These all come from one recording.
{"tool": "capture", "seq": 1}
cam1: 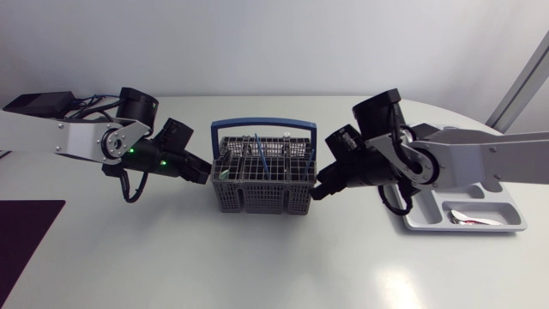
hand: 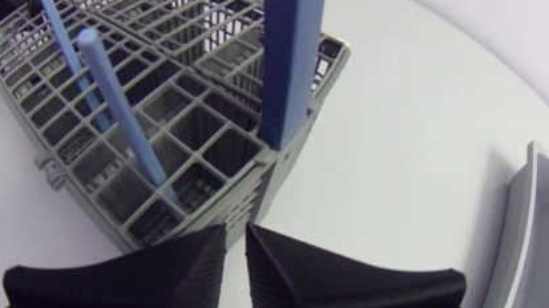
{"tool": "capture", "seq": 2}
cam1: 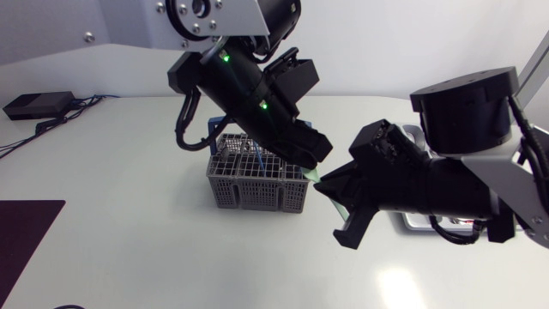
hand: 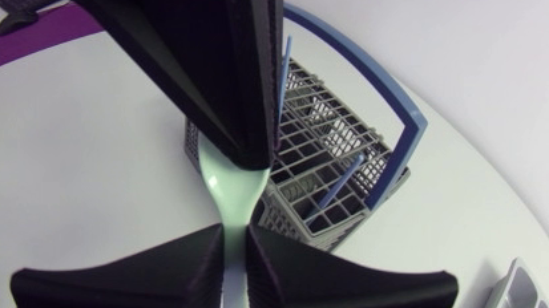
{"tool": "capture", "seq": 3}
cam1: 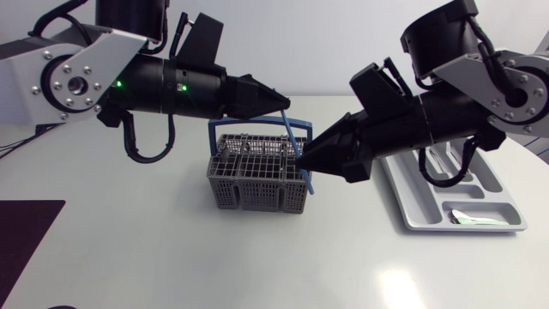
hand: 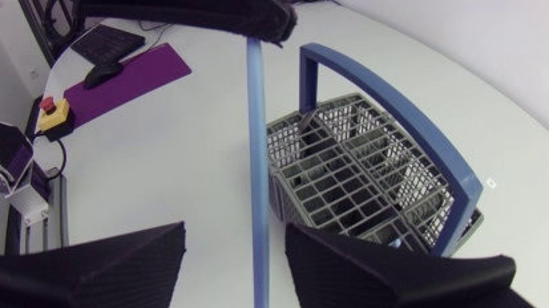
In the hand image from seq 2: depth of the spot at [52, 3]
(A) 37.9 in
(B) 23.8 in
(B) 23.8 in
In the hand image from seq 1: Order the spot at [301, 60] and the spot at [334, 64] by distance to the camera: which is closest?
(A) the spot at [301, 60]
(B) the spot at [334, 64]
(A) the spot at [301, 60]
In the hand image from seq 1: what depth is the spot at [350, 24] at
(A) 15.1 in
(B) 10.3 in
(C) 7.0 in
(A) 15.1 in
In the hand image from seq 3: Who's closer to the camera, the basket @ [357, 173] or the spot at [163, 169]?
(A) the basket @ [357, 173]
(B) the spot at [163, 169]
(A) the basket @ [357, 173]
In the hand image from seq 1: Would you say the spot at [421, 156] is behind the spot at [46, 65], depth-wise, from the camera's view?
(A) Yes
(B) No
(A) Yes
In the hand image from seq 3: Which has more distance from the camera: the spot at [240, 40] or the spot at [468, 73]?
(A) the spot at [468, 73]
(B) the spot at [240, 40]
(B) the spot at [240, 40]
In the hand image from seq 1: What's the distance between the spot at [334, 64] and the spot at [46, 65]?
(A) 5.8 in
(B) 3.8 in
(A) 5.8 in
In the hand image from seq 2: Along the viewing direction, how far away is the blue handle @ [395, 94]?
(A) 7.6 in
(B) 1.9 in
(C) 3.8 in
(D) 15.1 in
(A) 7.6 in
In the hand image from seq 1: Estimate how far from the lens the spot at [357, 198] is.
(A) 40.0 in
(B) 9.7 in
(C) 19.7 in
(B) 9.7 in
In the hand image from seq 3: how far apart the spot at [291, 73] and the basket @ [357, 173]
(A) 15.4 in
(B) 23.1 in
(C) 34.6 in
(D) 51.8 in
(A) 15.4 in
